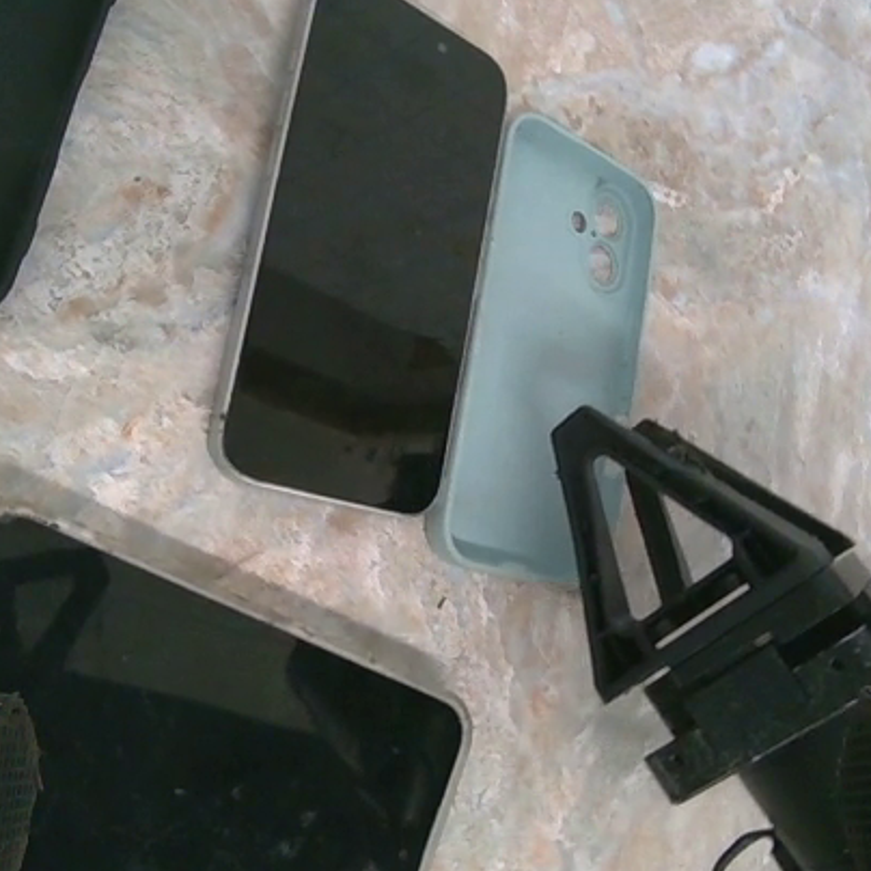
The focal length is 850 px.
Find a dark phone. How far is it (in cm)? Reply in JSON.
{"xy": [350, 358], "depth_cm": 23.1}
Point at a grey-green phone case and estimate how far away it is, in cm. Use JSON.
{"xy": [570, 240], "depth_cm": 29.9}
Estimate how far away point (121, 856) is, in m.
0.186
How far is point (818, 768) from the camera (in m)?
0.211
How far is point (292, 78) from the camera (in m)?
0.224
